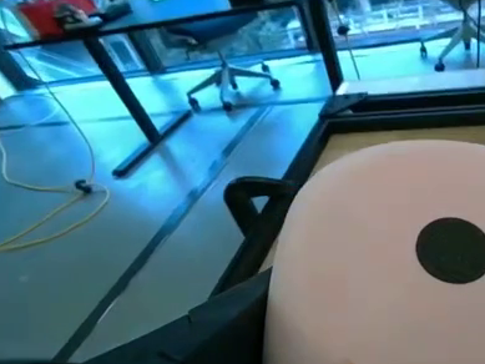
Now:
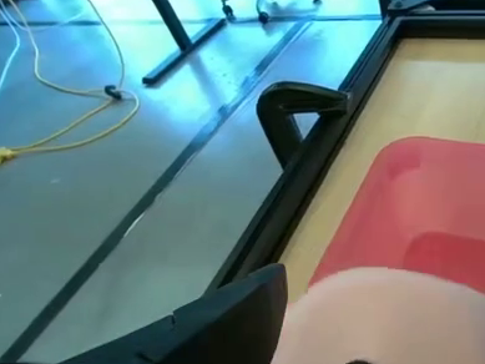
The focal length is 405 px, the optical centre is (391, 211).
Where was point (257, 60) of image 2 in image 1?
[223, 145]
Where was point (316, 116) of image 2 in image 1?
[266, 198]
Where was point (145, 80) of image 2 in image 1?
[115, 172]
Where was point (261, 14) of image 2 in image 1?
[224, 103]
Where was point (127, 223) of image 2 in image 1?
[101, 310]
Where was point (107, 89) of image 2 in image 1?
[78, 183]
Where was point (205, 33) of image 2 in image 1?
[172, 124]
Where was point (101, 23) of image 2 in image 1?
[71, 122]
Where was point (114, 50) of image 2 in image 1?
[83, 146]
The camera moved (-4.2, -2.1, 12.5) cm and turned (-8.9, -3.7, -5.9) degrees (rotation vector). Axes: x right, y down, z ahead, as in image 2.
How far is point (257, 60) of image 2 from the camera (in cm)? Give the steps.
Same point in image 1: (223, 145)
Lens distortion: small
With the camera's turn undone = (223, 145) rotated by (8.9, 3.7, 5.9) degrees = (258, 65)
Parallax in y = 65 − 60 = 5 px, too small to triangulate
Estimated depth ≈ 195.8 cm
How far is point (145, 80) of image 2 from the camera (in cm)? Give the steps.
Same point in image 1: (115, 172)
Lens distortion: small
With the camera's turn undone = (115, 172) rotated by (8.9, 3.7, 5.9) degrees = (152, 83)
Parallax in x = 152 − 145 = 7 px, too small to triangulate
Estimated depth ≈ 195.2 cm
